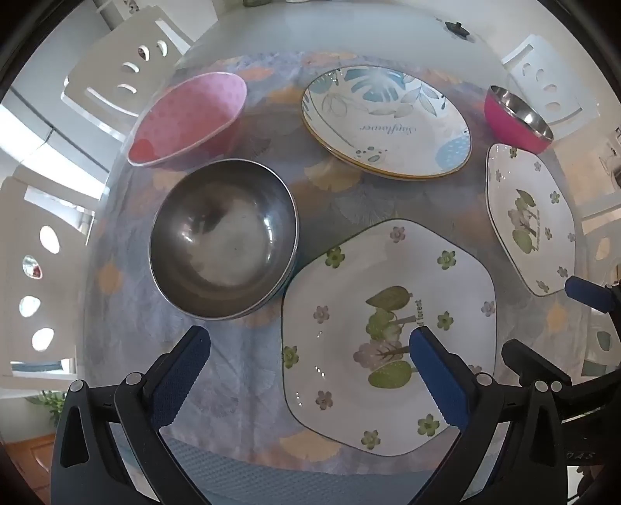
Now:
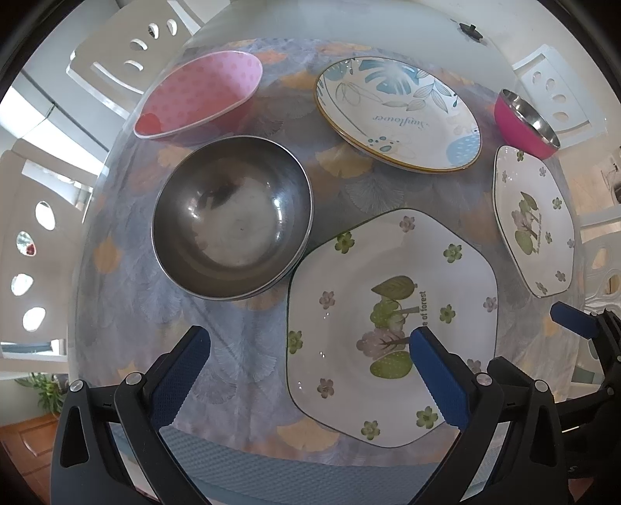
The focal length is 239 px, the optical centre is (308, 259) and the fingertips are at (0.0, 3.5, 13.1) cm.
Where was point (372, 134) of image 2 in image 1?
[359, 145]
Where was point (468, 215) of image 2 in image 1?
[461, 218]
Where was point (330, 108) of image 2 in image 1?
[316, 122]
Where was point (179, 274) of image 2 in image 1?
[176, 295]
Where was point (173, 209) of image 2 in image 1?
[167, 234]
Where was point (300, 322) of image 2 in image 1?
[296, 337]
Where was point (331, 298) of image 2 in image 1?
[325, 312]
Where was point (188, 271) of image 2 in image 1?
[185, 292]
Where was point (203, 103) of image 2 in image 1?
[193, 126]
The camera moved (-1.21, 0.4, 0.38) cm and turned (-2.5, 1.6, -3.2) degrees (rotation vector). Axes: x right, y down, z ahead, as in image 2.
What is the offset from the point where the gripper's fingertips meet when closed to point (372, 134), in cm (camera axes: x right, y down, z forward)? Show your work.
Same point in image 1: (359, 145)
Lens distortion: too large to triangulate
Depth ≈ 22.1 cm
Right of the camera ≈ 6.8 cm
Down from the camera ≈ -13.1 cm
Offset = (right, down, depth) - fingertips = (6.8, -13.1, 22.1) - (0.0, 3.5, 13.1) = (6.8, -16.6, 9.0) cm
Would closing now pinch that exact spot? no
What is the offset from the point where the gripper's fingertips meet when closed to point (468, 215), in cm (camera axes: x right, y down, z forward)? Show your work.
Same point in image 1: (461, 218)
Lens distortion: too large to triangulate
Depth ≈ 20.5 cm
Right of the camera ≈ 16.6 cm
Down from the camera ≈ -4.6 cm
Offset = (right, down, depth) - fingertips = (16.6, -4.6, 20.5) - (0.0, 3.5, 13.1) = (16.6, -8.1, 7.4) cm
Would closing now pinch that exact spot? no
